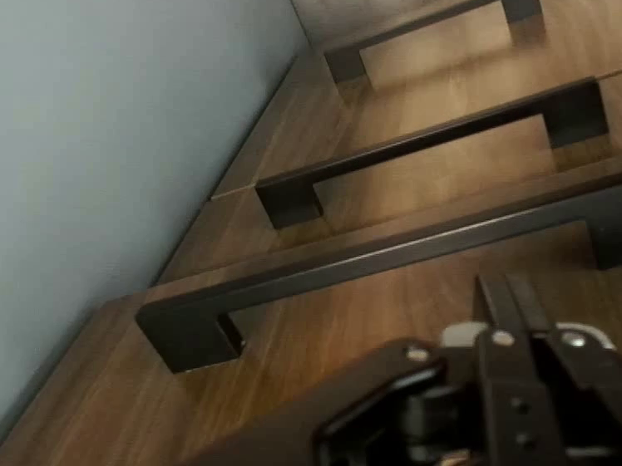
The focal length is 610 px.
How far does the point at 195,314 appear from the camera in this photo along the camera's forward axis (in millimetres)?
266

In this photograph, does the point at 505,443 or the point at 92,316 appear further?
the point at 92,316

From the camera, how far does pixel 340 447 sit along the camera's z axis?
3.84 inches

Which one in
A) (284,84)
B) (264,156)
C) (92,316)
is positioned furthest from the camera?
(284,84)

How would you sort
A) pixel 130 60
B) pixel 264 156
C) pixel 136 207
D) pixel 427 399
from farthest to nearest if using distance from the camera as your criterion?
pixel 264 156, pixel 130 60, pixel 136 207, pixel 427 399

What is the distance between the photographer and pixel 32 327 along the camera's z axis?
0.34m

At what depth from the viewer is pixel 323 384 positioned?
0.11 metres

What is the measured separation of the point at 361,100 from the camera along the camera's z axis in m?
0.59

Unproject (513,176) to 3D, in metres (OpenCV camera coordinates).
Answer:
(0.117, -0.033, 0.343)

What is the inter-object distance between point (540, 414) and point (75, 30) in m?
0.44

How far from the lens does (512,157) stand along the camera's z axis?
0.36 m

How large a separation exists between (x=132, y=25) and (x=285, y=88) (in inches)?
9.65

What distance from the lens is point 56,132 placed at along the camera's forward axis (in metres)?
0.40

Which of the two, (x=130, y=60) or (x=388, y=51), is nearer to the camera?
(x=130, y=60)

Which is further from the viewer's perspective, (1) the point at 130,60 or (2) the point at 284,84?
(2) the point at 284,84

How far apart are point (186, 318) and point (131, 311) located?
4.13 inches

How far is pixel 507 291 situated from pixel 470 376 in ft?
0.14

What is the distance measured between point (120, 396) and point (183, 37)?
1.288ft

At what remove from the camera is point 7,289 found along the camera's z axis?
0.34m

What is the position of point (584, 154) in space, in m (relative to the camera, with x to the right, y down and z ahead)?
(0.158, -0.045, 0.337)

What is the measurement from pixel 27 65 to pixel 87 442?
0.792ft

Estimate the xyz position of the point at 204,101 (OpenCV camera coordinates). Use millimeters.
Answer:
(-97, -123, 594)

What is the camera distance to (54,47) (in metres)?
0.42
